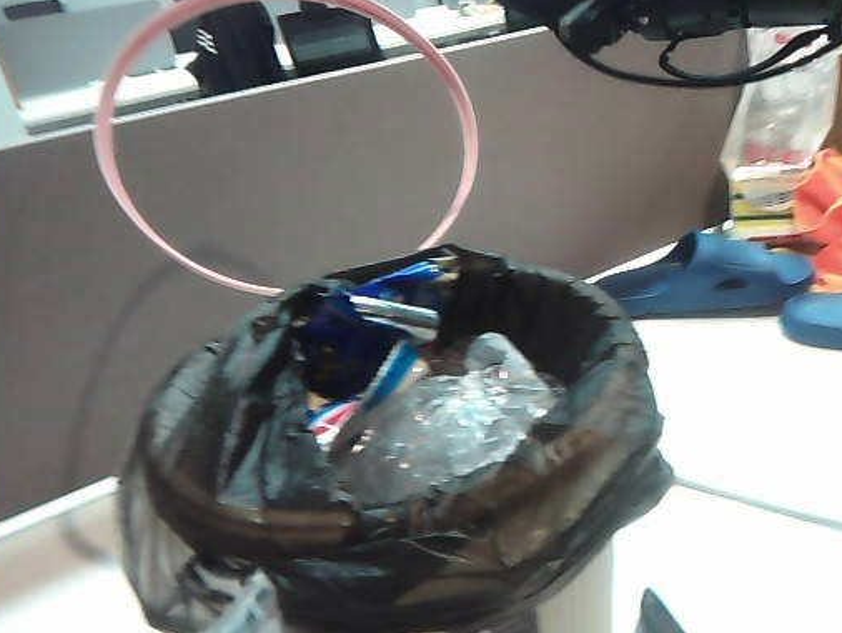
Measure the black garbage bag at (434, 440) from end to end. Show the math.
Real size: about 24.7 cm
Endpoints: (121, 524), (650, 383)
Size in the image = sqrt((650 - 121)^2 + (524 - 383)^2) = 547 px
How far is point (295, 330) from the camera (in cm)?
39.2
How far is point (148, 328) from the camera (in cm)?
71.5
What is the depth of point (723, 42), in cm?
100.7
